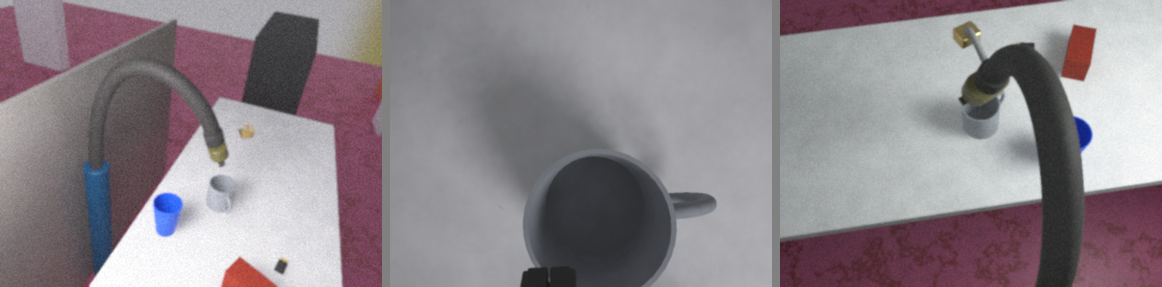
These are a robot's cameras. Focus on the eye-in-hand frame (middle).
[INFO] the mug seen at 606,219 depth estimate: 25.8 centimeters.
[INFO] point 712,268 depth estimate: 25.8 centimeters.
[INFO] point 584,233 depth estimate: 25.7 centimeters.
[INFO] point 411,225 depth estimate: 26.4 centimeters.
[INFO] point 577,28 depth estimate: 27.2 centimeters.
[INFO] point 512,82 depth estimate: 27.0 centimeters.
